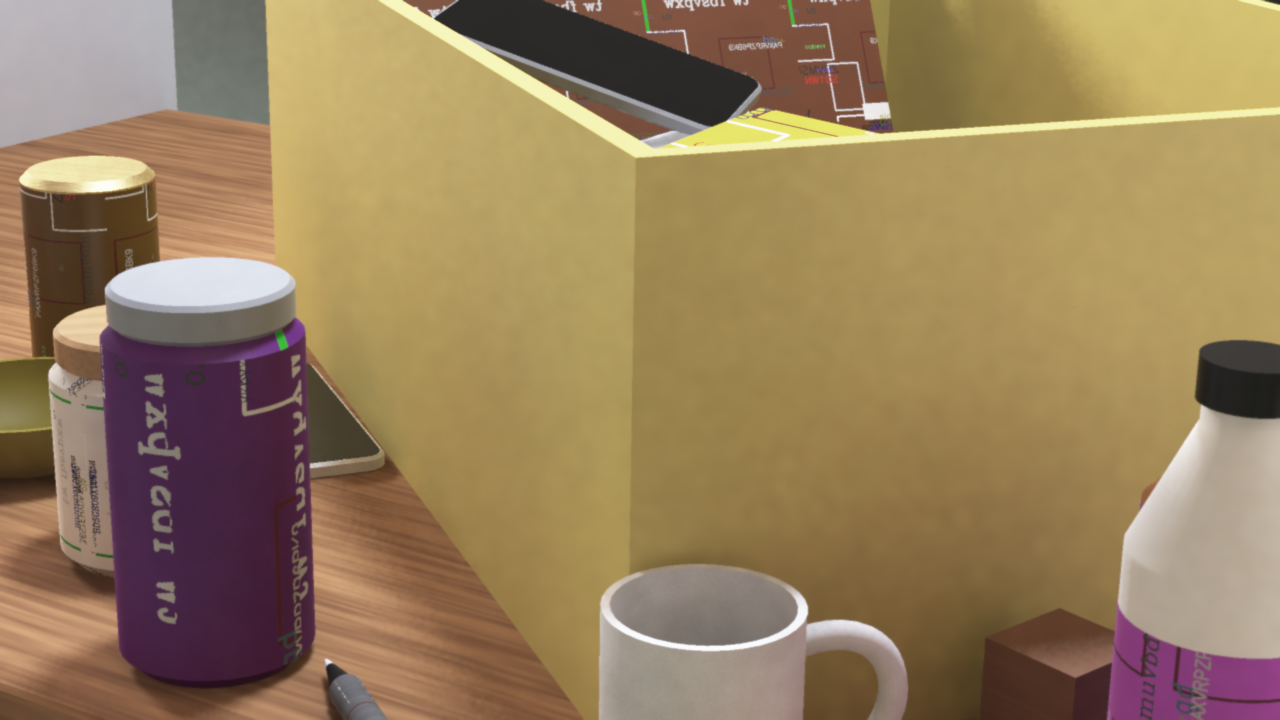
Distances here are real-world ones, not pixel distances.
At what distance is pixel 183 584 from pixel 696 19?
0.545 m

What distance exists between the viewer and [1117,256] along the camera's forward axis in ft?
2.523

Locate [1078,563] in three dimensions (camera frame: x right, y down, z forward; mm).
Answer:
(161, 75, 803)

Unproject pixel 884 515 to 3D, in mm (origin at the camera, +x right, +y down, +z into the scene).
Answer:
(86, 55, 767)

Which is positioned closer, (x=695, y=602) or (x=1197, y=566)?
(x=1197, y=566)

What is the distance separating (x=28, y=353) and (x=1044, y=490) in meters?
0.636

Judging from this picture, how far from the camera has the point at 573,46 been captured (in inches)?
41.98

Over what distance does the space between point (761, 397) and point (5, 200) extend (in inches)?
36.78

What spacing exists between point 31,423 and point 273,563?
31.3 cm

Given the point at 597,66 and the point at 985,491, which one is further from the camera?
the point at 597,66

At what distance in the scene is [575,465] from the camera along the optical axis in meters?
0.782

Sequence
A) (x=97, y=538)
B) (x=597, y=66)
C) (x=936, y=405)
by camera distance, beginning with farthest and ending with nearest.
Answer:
(x=597, y=66), (x=97, y=538), (x=936, y=405)

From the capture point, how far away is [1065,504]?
79.3 cm

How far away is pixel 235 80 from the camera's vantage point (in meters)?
4.169

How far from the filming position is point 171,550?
2.613 ft

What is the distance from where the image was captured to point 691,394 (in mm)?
725

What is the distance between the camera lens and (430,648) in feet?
2.806

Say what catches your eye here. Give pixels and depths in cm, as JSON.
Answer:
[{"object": "phone", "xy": [605, 63], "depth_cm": 105.8}]
